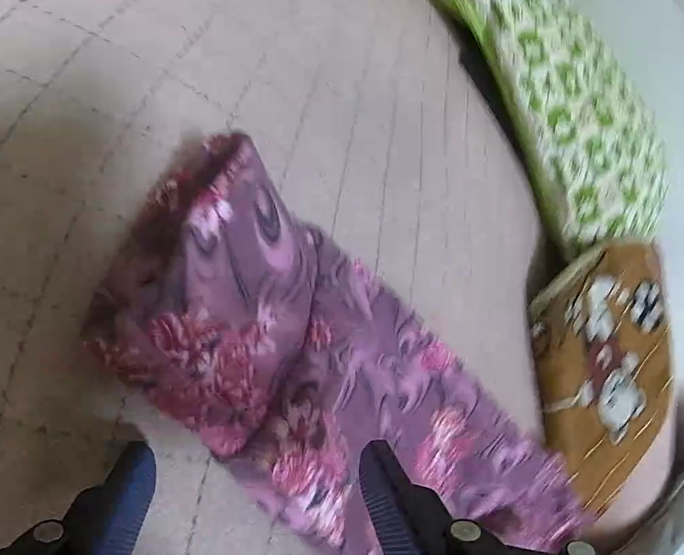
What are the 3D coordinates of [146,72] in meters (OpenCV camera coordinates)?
(-0.073, -0.087, 0.143)

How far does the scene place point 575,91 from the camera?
43.2cm

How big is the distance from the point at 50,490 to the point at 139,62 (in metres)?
0.160

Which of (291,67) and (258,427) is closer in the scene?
(258,427)

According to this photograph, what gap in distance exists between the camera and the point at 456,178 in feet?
1.125

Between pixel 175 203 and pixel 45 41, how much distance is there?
89mm

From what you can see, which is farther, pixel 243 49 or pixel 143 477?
pixel 243 49

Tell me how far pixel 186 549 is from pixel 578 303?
457 mm

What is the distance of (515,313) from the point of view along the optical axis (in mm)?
376

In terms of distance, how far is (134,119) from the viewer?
0.440 ft

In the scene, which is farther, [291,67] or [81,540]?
[291,67]

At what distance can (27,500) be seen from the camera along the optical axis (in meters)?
0.076

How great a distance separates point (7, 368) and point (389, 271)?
0.607 ft

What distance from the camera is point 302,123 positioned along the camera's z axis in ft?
0.675

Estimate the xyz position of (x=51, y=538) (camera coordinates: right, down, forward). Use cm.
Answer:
(-5.5, 4.9, 5.4)

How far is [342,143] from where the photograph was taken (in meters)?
0.228

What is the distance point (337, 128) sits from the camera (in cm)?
22.8
